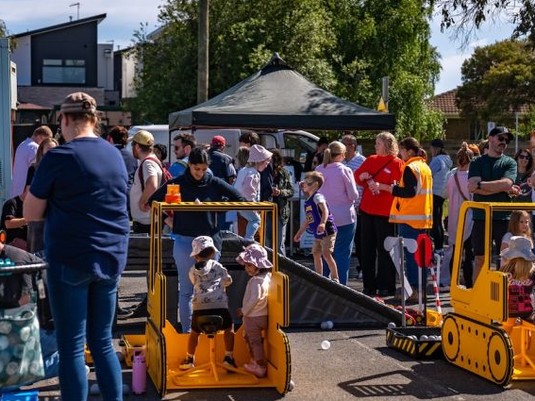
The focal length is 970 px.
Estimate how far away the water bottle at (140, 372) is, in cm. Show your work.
Edge pixels: (139, 349), (138, 395)
Actual size ~ 33.6 cm
Size in pixels = sqrt((139 - 138)**2 + (395 - 349)**2) = 46 px
Depth = focal length * actual size / size in pixels = 970 * 33.6 / 46 = 708.5 cm
